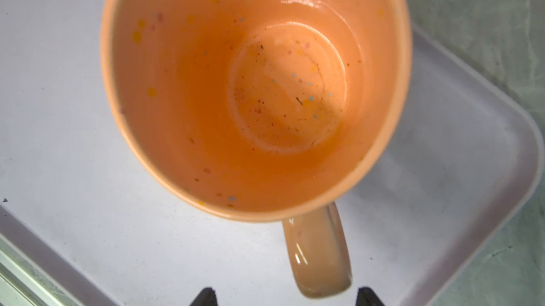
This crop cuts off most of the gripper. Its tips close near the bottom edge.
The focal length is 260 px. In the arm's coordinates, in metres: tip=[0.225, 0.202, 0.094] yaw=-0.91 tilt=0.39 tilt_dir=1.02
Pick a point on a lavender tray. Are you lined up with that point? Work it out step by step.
Lavender tray: pixel (23, 128)
Going straight down, the gripper lands at: (300, 219)
Gap right in the picture ≈ -0.204 m
Gap up in the picture ≈ 0.056 m
Picture right, in the arm's axes = (cos(yaw), sin(yaw)) = (cos(-0.91), sin(-0.91)) = (0.614, -0.790)
Picture up, in the arm's axes = (-sin(yaw), cos(yaw)) = (0.790, 0.614)
Move = gap right × picture right + gap up × picture up = -0.204 × (0.614, -0.790) + 0.056 × (0.790, 0.614) = (-0.081, 0.196) m
Target = tip + move = (0.225, 0.202) + (-0.081, 0.196) = (0.144, 0.398) m
Distance to move = √((-0.081)² + 0.196²) = 0.212 m
Lined up (within 0.02 m)? 0.212 ≥ 0.02, so no
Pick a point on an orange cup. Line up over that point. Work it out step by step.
Orange cup: pixel (257, 71)
Going straight down, the gripper lands at: (300, 219)
Gap right in the picture ≈ -0.018 m
Gap up in the picture ≈ 0.084 m
Picture right, in the arm's axes = (cos(yaw), sin(yaw)) = (cos(-0.91), sin(-0.91)) = (0.614, -0.790)
Picture up, in the arm's axes = (-sin(yaw), cos(yaw)) = (0.790, 0.614)
Move = gap right × picture right + gap up × picture up = -0.018 × (0.614, -0.790) + 0.084 × (0.790, 0.614) = (0.055, 0.066) m
Target = tip + move = (0.225, 0.202) + (0.055, 0.066) = (0.280, 0.268) m
Distance to move = √(0.055² + 0.066²) = 0.086 m
Lined up before moving (within 0.02 m)? 0.086 ≥ 0.02, so no
